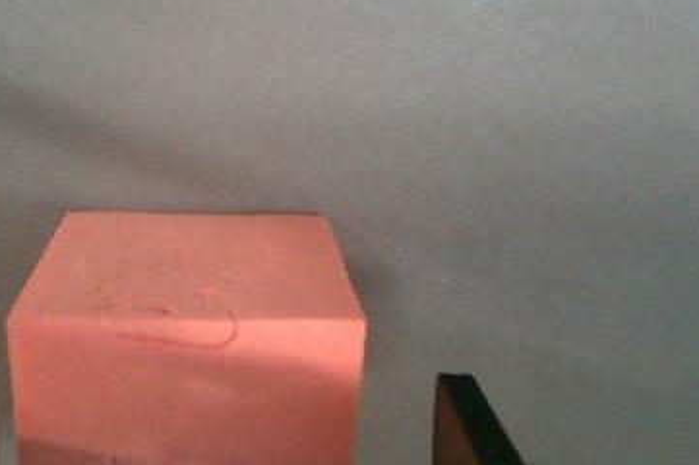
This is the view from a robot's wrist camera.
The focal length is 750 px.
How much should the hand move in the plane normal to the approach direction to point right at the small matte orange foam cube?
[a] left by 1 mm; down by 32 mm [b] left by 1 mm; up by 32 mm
b
